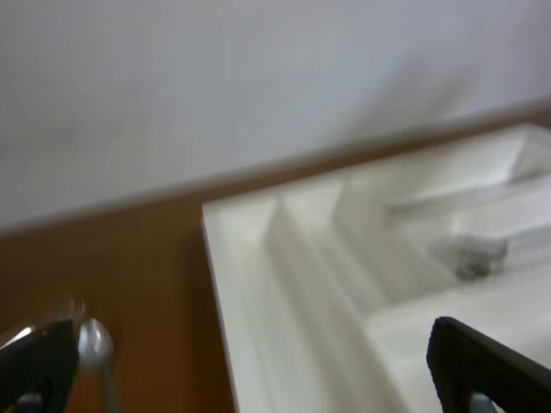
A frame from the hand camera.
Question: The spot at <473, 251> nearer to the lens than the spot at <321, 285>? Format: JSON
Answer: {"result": false}

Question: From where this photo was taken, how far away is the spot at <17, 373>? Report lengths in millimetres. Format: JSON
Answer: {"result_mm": 70}

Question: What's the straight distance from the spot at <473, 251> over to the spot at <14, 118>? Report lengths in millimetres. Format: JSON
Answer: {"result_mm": 621}

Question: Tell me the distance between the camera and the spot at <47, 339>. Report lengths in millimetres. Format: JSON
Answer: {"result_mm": 80}

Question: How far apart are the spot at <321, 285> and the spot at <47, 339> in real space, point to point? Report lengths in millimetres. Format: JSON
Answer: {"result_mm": 256}

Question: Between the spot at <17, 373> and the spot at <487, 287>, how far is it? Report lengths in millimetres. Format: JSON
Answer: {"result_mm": 293}

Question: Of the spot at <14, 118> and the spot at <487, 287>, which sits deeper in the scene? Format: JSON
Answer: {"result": "spot at <14, 118>"}

